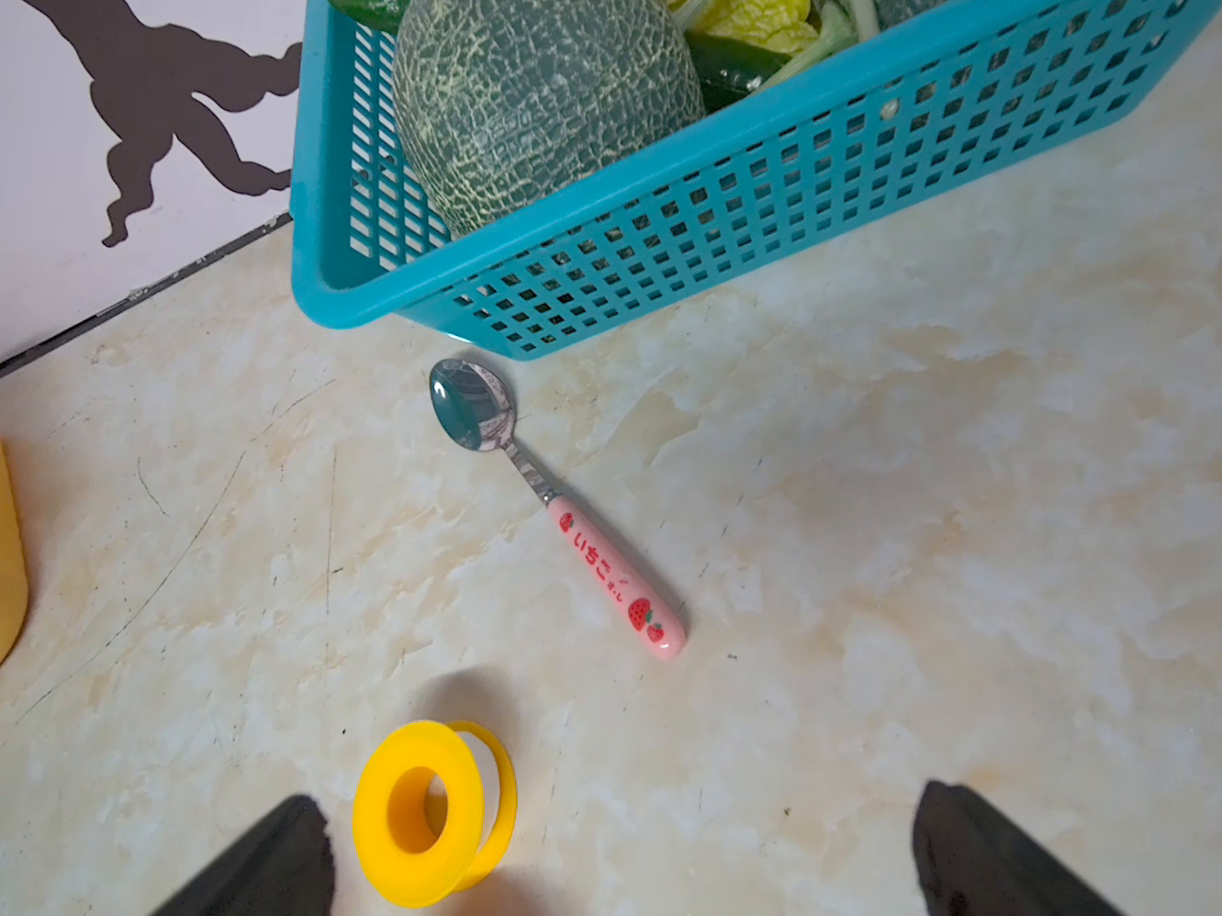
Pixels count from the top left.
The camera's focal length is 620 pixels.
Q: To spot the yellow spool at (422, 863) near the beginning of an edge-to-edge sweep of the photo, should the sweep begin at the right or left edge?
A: Left
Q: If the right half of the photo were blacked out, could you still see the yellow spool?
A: Yes
